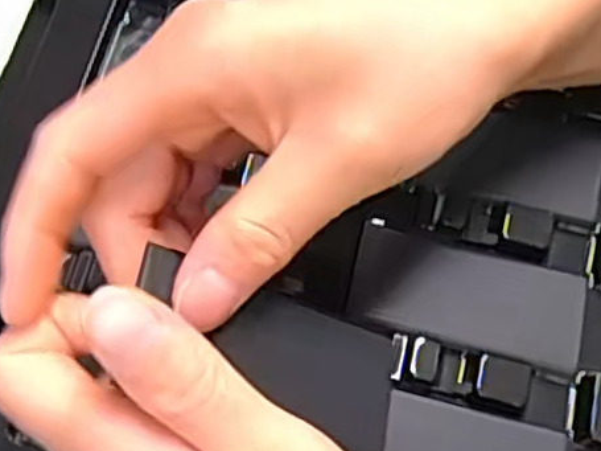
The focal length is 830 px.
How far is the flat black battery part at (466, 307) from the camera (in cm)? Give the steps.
Edges: (354, 270), (582, 328)
Real span: about 8.0 cm
Span in the image = sqrt((582 - 354)^2 + (328 - 270)^2) = 235 px
Distance from the camera = focal length * real span / span in the image = 830 * 8.0 / 235 = 28.3 cm
